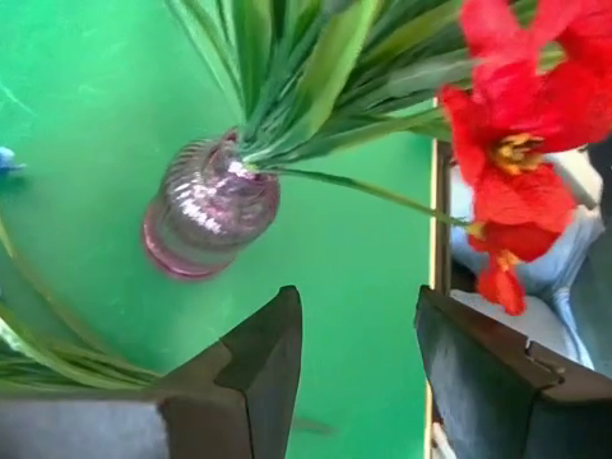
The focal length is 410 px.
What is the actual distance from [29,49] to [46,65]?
1.4cm

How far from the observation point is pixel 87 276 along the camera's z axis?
24.9cm

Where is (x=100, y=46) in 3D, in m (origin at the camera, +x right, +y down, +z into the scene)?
(-0.146, -0.130, 0.299)

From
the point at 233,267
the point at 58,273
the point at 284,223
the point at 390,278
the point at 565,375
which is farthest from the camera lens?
the point at 390,278

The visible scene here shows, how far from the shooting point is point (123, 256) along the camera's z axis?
262 millimetres

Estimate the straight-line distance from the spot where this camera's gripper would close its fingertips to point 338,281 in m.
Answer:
0.221

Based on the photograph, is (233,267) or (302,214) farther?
(302,214)

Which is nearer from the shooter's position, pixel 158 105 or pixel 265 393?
pixel 265 393

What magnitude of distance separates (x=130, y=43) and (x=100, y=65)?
0.031 m

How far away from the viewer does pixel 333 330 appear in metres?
0.312

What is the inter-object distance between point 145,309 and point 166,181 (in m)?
0.092

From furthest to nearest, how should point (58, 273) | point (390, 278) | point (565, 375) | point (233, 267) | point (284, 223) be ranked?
point (390, 278) > point (284, 223) > point (233, 267) > point (58, 273) > point (565, 375)

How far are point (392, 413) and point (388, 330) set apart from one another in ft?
0.206

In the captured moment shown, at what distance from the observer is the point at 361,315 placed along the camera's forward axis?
0.328m

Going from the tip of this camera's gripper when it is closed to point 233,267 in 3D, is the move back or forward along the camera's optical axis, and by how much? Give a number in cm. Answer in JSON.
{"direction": "forward", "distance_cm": 18.4}

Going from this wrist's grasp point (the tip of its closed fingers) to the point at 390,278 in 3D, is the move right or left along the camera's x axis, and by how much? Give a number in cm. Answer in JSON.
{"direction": "right", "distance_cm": 5.8}

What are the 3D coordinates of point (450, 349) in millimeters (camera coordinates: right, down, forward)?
(29, 24, 82)

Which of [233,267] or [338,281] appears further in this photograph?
[338,281]

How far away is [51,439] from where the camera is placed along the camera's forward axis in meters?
0.036

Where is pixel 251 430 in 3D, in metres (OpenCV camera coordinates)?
(-0.008, 0.029, 0.059)

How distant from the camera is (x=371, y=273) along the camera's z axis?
34.7 centimetres

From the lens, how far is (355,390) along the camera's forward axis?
0.304 meters

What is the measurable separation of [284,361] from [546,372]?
0.045 m

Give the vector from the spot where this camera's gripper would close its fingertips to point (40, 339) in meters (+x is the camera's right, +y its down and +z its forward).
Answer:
(-0.157, 0.039, 0.116)

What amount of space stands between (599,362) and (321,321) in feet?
1.311

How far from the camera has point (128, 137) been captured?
0.288 metres

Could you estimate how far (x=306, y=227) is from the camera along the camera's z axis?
0.331 m
